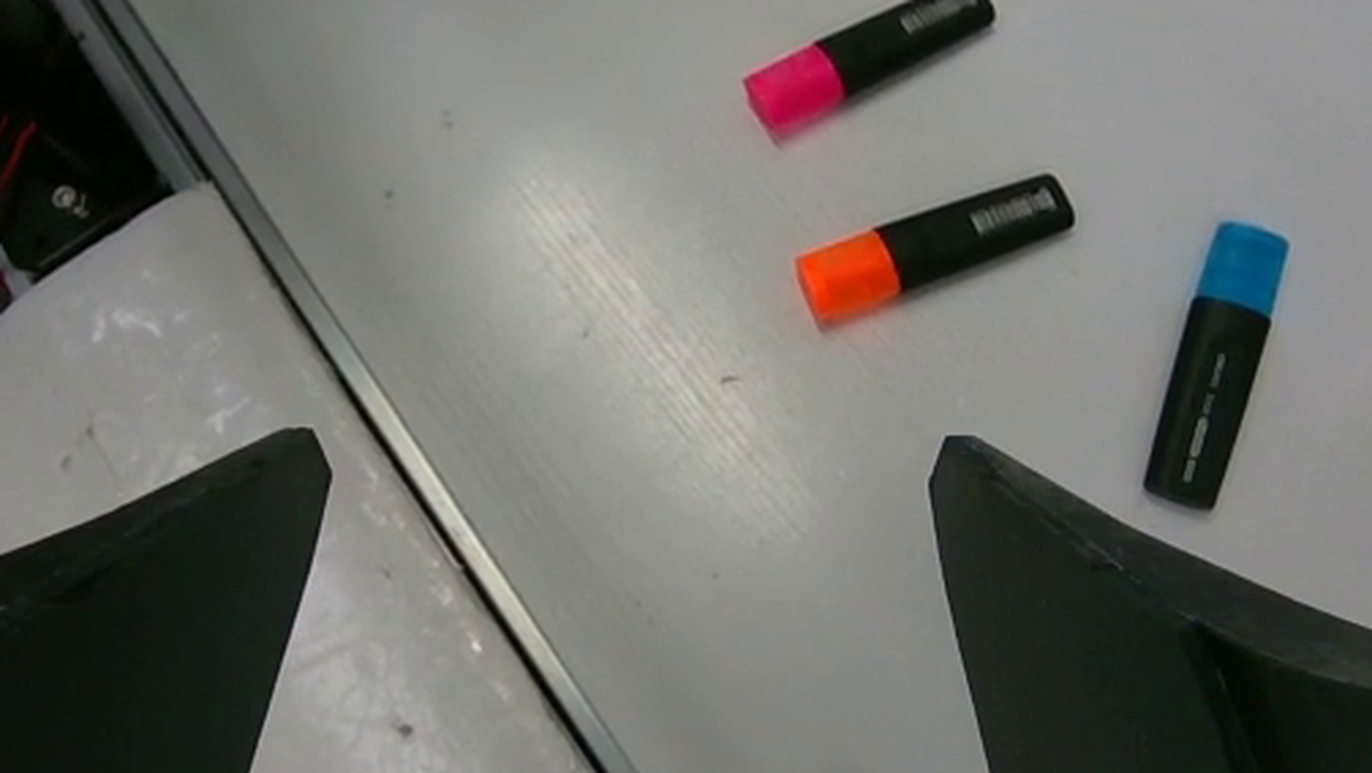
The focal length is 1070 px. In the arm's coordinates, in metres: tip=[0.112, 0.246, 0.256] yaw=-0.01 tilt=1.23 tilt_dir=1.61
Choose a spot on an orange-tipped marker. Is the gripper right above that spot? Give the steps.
Orange-tipped marker: at (853, 276)
Where the gripper would land: (730, 614)
Gap right in the image ≈ 0.048 m
Gap up in the image ≈ 0.118 m
Image right, in the arm's axes = (cos(yaw), sin(yaw)) = (cos(-0.01), sin(-0.01)) = (1.000, -0.010)
Image up, in the arm's axes = (-sin(yaw), cos(yaw)) = (0.010, 1.000)
Move = gap right · image right + gap up · image up = 0.048 · (1.000, -0.010) + 0.118 · (0.010, 1.000) = (0.049, 0.118) m
Goal = tip + move = (0.112, 0.246) + (0.049, 0.118) = (0.161, 0.364) m
Length of the move = √(0.049² + 0.118²) = 0.128 m
Lined up (within 0.02 m)? 0.128 ≥ 0.02, so no
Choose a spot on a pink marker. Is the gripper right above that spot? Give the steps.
Pink marker: at (807, 85)
Where the gripper would land: (730, 614)
Gap right in the image ≈ 0.034 m
Gap up in the image ≈ 0.200 m
Image right, in the arm's axes = (cos(yaw), sin(yaw)) = (cos(-0.01), sin(-0.01)) = (1.000, -0.010)
Image up, in the arm's axes = (-sin(yaw), cos(yaw)) = (0.010, 1.000)
Move = gap right · image right + gap up · image up = 0.034 · (1.000, -0.010) + 0.200 · (0.010, 1.000) = (0.036, 0.200) m
Goal = tip + move = (0.112, 0.246) + (0.036, 0.200) = (0.148, 0.446) m
Length of the move = √(0.036² + 0.200²) = 0.203 m
Lined up (within 0.02 m)? 0.203 ≥ 0.02, so no
